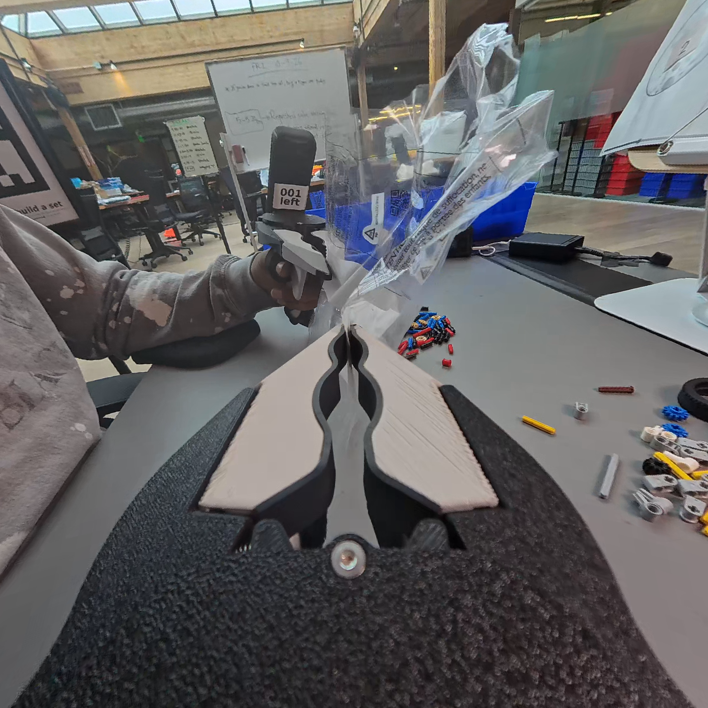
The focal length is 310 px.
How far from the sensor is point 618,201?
3.900 metres

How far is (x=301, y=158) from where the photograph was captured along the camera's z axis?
0.333 metres

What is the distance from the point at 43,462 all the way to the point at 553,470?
0.385m

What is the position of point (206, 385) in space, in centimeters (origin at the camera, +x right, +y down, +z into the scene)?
(-17.4, 3.6, 36.7)

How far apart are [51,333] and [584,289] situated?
643mm

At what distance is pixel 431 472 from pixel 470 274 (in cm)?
54.8

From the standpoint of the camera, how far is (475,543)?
5.7 cm

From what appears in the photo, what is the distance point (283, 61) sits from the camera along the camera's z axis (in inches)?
79.49

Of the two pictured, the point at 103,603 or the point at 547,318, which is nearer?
the point at 103,603

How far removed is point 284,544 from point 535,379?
0.304m

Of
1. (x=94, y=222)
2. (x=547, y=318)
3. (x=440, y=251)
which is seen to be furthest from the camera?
(x=94, y=222)

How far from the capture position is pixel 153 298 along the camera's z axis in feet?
1.365

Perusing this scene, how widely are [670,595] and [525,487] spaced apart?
0.551 ft

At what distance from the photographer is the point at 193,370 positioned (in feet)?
1.315

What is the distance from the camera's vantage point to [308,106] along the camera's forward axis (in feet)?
7.070

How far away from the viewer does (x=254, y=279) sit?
0.400 meters

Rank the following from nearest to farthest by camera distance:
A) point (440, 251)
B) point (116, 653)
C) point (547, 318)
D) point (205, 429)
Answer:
1. point (116, 653)
2. point (205, 429)
3. point (440, 251)
4. point (547, 318)

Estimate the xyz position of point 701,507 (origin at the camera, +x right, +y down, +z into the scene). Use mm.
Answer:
(194, 86, 175)

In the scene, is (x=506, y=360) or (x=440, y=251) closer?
(x=440, y=251)

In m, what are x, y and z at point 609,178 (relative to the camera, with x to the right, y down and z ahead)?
(3.404, -2.335, 4.214)

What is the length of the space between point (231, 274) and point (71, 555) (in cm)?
31.8

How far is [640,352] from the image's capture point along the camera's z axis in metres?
0.309
